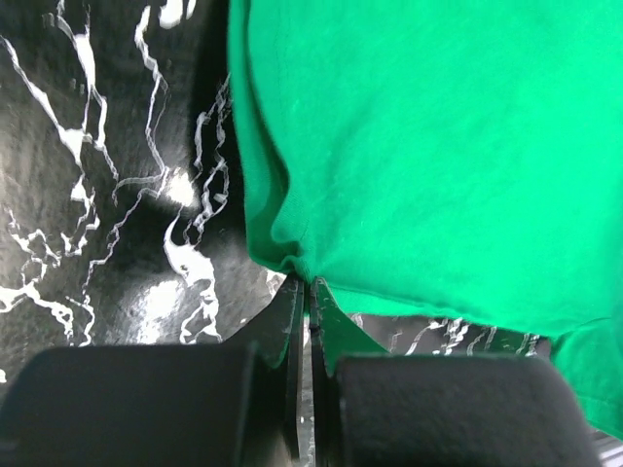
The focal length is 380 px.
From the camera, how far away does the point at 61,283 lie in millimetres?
155

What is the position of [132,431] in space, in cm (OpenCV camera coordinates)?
(-1.4, 1.5, 3.0)

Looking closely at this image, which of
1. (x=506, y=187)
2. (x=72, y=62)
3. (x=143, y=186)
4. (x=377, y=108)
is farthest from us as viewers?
(x=506, y=187)

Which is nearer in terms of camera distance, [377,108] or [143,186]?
[143,186]

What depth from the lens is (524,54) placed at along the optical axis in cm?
22.6

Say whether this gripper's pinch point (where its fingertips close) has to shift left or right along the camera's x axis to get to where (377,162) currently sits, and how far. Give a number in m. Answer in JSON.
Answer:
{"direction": "right", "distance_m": 0.035}

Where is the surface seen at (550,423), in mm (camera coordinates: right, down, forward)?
(19, 15, 30)

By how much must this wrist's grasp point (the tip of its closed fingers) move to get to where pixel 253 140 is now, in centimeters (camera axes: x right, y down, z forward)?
(-2.3, -5.9, 0.8)

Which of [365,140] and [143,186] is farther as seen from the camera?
[365,140]

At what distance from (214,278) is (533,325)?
286mm

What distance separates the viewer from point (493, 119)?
22.6 cm

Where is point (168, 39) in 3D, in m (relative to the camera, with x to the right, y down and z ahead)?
(-0.059, -0.081, 0.155)

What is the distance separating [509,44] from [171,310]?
0.785 ft

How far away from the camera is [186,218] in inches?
6.87

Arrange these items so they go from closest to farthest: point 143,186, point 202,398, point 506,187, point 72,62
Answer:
point 202,398 → point 72,62 → point 143,186 → point 506,187

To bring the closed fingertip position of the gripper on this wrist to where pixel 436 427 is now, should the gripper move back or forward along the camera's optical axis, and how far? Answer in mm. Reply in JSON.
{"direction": "back", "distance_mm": 114}

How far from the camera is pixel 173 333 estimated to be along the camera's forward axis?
18.4 cm

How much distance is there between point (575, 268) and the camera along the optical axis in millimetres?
310

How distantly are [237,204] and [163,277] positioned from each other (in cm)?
4.9

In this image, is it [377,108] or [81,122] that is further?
[377,108]

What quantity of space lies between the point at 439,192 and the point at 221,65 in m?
0.136

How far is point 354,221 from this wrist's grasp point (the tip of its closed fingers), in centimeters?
5.9

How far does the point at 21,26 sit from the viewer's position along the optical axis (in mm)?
131

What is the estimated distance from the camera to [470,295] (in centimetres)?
26.0

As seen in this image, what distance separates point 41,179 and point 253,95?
0.089 metres

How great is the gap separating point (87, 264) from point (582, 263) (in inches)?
13.87

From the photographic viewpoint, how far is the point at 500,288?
0.276 meters
